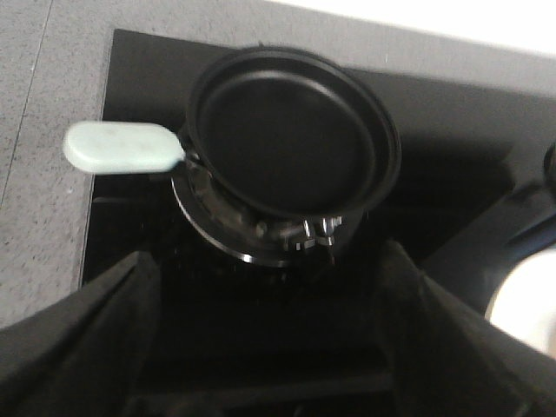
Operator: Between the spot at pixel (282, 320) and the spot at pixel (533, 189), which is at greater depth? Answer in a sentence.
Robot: When the spot at pixel (282, 320) and the spot at pixel (533, 189) are compared by camera distance, the farther is the spot at pixel (533, 189).
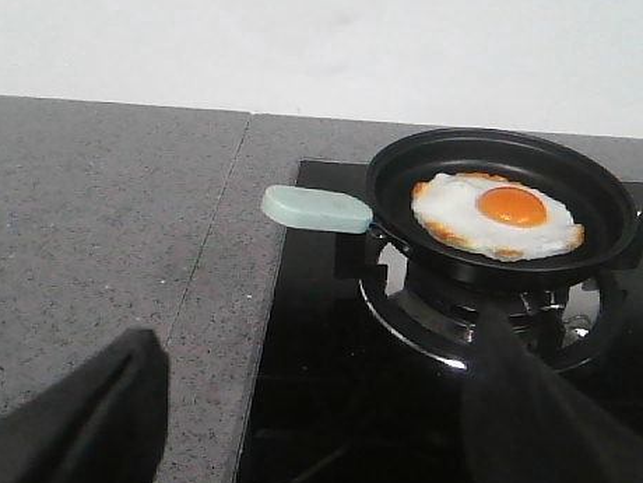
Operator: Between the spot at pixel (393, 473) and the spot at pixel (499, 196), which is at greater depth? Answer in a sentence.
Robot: When the spot at pixel (393, 473) and the spot at pixel (499, 196) are compared by camera distance, the farther is the spot at pixel (499, 196).
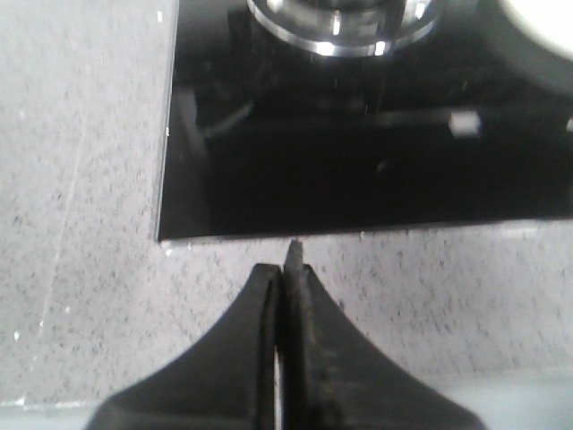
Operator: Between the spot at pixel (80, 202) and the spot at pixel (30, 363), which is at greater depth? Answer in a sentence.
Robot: When the spot at pixel (80, 202) and the spot at pixel (30, 363) are compared by camera distance, the farther is the spot at pixel (80, 202).
